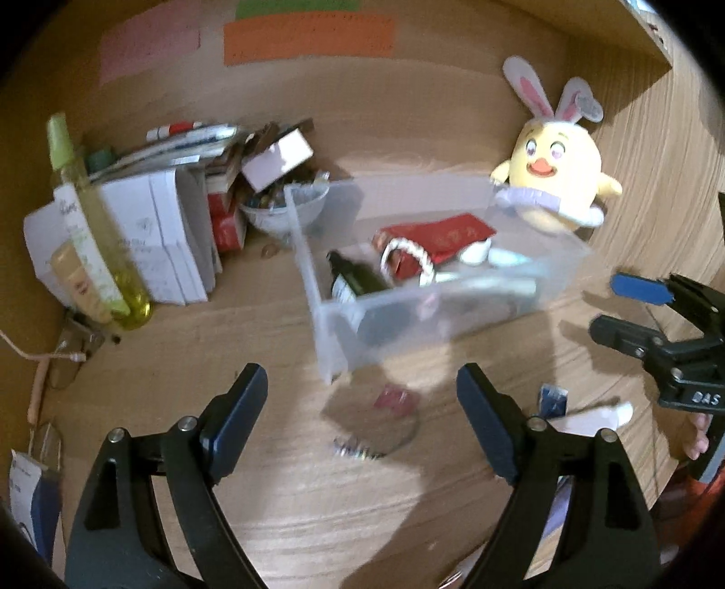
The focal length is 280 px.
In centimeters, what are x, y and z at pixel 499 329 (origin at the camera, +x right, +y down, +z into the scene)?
(12.2, 3.2, 22.5)

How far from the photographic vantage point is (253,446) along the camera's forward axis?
5.92 inches

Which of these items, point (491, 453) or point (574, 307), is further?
point (574, 307)

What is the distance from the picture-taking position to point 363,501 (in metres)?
0.13

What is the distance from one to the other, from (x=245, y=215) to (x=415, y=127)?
0.25 m

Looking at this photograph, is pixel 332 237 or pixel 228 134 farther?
pixel 332 237

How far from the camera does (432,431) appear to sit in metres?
0.16

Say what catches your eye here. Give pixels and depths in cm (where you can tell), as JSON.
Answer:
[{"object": "dark green bottle", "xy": [358, 282], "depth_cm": 21.9}, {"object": "pink trinket", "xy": [393, 398], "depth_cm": 18.1}, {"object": "thin chain", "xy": [358, 448]}]

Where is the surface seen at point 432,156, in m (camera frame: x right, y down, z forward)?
(0.102, -0.202, 0.364)

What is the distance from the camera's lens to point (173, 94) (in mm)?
208

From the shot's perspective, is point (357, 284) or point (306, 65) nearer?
point (357, 284)

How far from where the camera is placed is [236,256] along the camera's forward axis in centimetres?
29.0

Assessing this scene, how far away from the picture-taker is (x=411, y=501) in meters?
0.13

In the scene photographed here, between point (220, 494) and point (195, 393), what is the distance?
0.259 ft

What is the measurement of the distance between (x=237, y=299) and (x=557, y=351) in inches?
11.88

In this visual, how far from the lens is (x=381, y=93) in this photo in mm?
286

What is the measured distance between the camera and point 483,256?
271 millimetres

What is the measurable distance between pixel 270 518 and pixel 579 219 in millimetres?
425
